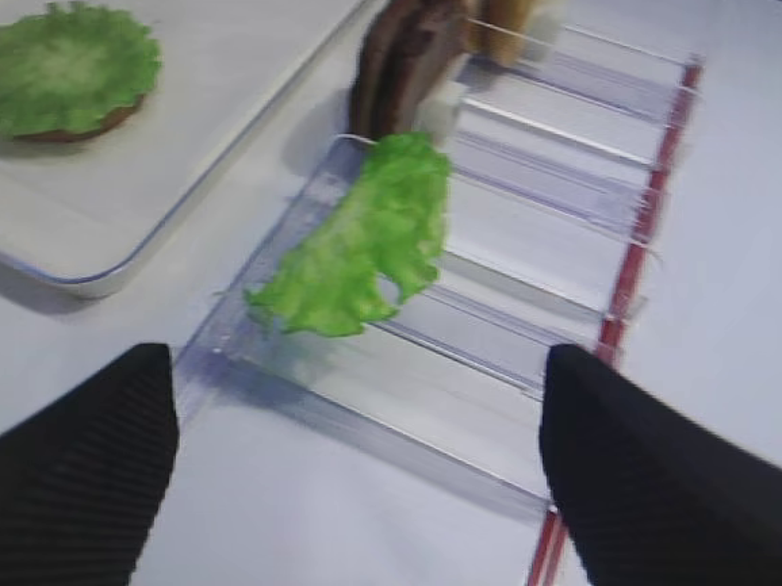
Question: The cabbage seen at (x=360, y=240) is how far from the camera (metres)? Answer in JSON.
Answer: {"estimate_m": 0.273}

